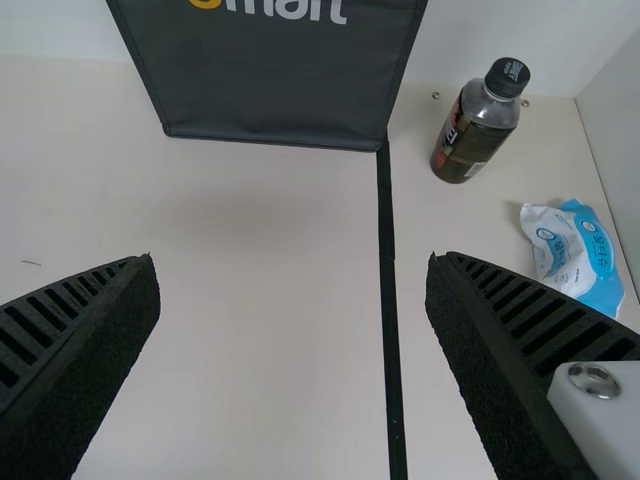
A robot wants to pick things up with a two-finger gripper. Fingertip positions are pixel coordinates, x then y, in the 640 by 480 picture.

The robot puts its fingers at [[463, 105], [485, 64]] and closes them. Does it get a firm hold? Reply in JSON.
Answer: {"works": false, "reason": "slips"}

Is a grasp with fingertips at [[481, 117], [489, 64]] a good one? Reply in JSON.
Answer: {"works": true}

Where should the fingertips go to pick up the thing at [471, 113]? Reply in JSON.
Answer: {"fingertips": [[463, 70], [528, 117]]}

